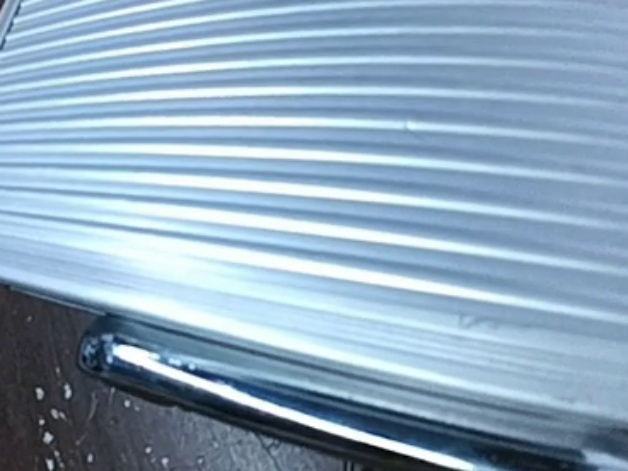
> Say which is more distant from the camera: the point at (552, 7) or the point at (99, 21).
The point at (99, 21).
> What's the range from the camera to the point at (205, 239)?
About 7.9 centimeters.
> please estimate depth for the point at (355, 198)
About 7.2 centimeters.
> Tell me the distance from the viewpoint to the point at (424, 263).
About 6.7 centimeters.
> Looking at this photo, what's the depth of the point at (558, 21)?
About 6.7 centimeters.
